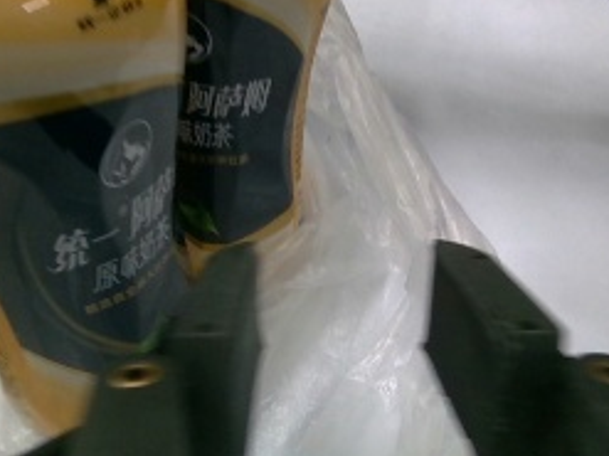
**Question:** how far is the bottles @ 55,141 from the point at 232,235 in real life
I need it in mm.
**Answer:** about 89mm

**Question:** Can you tell me which is farther away, the point at 289,405 or the bottles @ 55,141?
**Answer:** the point at 289,405

**Question:** i need the depth for the point at 235,72
I need it in mm.
**Answer:** about 129mm

